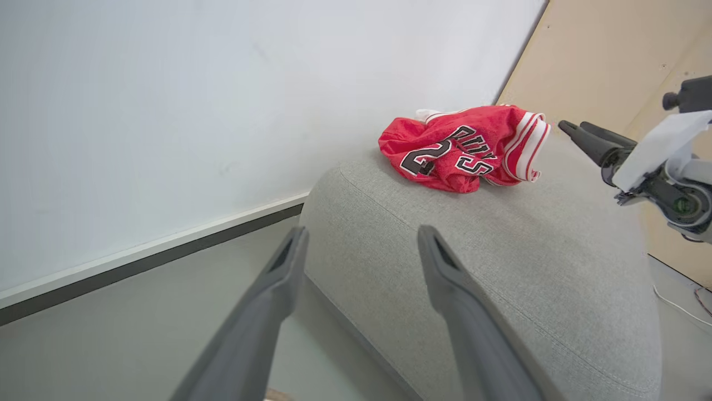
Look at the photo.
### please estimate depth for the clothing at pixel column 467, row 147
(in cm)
about 39.8 centimeters

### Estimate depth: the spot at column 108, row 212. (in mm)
about 438 millimeters

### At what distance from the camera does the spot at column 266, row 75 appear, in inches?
about 20.1 inches

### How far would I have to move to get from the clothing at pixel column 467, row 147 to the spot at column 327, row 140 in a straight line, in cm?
about 42.2 centimeters

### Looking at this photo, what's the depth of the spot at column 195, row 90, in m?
about 0.438 meters

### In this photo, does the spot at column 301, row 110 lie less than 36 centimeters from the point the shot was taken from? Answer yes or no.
no

